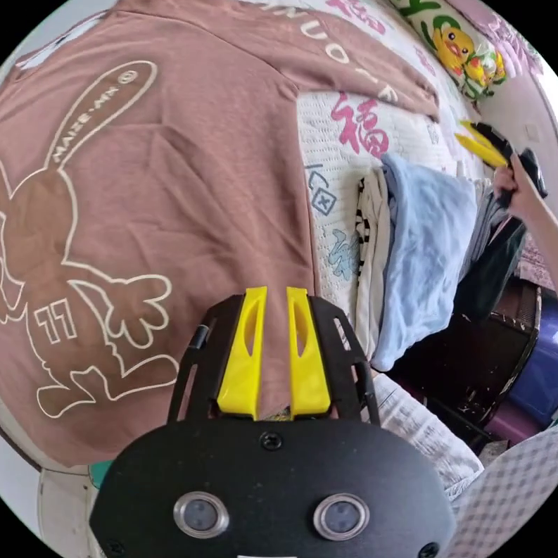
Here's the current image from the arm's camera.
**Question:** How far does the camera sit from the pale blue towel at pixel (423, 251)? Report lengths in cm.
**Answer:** 25.6 cm

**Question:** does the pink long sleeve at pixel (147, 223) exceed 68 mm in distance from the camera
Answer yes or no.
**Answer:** yes

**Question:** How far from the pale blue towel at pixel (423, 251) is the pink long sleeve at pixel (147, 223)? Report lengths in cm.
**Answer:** 35.9 cm

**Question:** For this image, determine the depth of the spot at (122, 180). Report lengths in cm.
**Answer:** 13.3 cm

